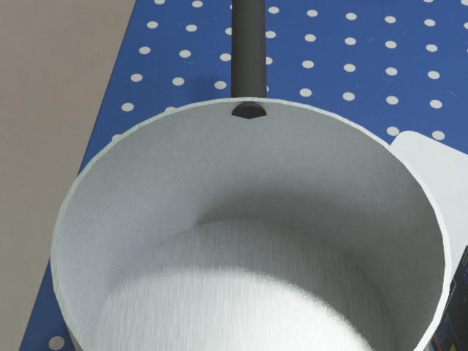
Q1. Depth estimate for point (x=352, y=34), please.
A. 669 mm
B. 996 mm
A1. A

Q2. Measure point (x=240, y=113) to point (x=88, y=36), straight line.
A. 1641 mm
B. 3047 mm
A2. A

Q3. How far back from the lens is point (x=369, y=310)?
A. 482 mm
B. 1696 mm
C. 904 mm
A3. A

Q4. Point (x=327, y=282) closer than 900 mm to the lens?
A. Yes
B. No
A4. A

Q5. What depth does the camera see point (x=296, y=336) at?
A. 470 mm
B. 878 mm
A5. A

